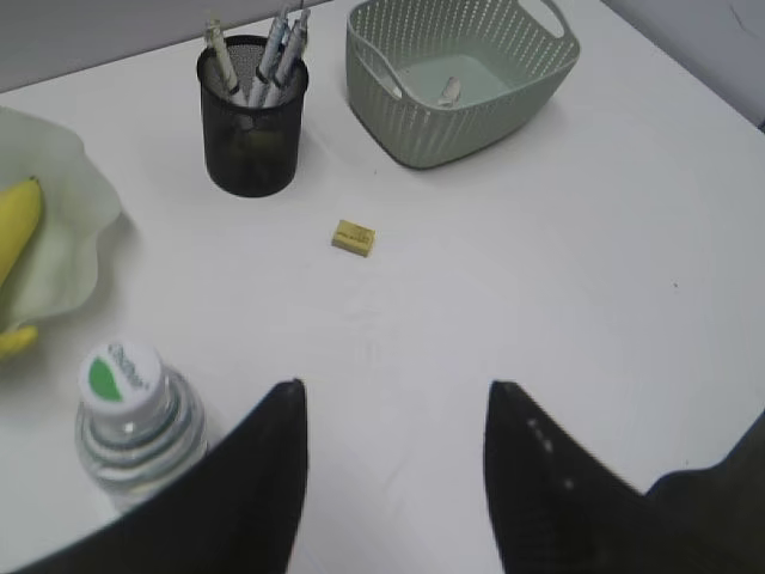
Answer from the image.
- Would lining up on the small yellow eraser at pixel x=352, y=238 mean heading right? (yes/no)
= No.
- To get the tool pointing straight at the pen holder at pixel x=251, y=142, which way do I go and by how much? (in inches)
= left by 4.2; up by 0.0
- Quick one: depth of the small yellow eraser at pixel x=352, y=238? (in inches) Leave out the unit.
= 19.2
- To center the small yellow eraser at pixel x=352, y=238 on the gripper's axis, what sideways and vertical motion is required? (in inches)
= left by 1.2; down by 3.1
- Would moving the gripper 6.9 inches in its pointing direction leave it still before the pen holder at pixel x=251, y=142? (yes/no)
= Yes.
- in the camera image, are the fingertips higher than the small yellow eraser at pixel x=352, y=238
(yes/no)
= No.
